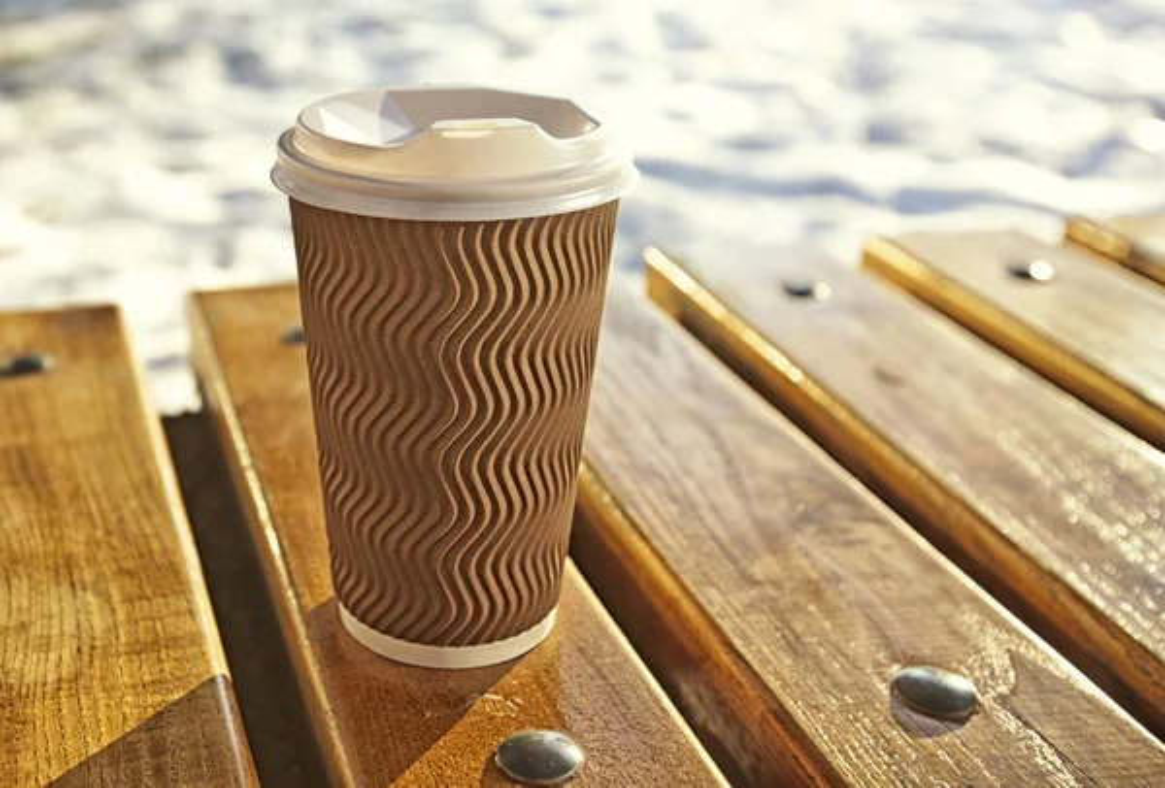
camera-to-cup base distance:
62.5 centimeters.
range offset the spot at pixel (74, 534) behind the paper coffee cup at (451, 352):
10.7 centimeters.
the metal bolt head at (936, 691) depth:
61.5 centimeters.
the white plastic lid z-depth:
55.9 centimeters.
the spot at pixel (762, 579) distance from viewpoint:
67.1 centimeters.
